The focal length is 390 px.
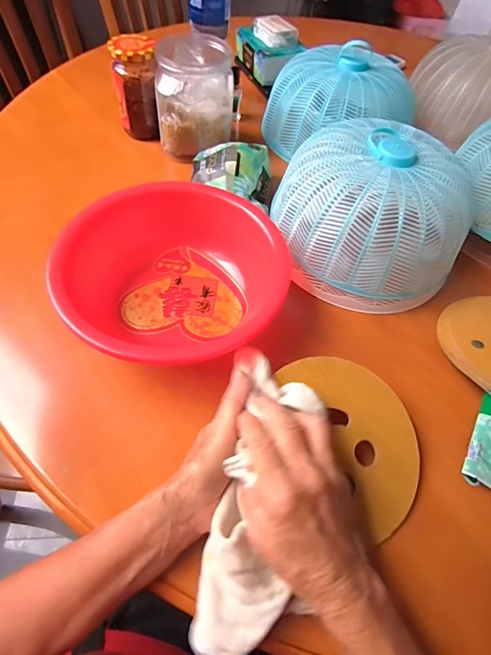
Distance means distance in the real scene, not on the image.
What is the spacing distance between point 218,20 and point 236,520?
0.688 metres

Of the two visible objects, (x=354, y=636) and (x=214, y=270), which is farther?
(x=214, y=270)

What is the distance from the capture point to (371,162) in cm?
41.8

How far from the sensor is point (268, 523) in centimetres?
25.5

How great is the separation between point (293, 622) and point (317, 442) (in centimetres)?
14.2

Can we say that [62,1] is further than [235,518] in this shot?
Yes

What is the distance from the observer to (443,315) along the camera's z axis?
0.451 m

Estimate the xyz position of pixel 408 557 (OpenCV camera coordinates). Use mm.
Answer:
(136, 191, 320)

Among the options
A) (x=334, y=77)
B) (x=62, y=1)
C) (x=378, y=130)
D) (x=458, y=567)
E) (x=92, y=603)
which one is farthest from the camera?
(x=62, y=1)

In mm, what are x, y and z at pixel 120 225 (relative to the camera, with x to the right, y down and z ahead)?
(-134, -109, 414)

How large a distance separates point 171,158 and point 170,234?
0.737 ft

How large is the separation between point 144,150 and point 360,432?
0.581 m

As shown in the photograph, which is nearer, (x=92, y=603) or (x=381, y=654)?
(x=381, y=654)

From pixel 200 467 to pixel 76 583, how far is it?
0.112m

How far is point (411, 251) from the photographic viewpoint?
1.318 feet

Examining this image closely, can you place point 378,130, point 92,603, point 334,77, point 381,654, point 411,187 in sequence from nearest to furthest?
point 381,654, point 92,603, point 411,187, point 378,130, point 334,77

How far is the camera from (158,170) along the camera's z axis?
685mm

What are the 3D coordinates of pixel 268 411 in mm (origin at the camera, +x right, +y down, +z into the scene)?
(18, 66, 302)

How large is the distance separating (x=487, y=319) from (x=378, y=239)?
0.542 feet

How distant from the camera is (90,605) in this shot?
0.878ft

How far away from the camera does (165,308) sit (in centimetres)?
43.5

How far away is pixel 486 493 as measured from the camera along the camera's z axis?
35.0 cm

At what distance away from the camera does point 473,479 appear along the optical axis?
14.02 inches
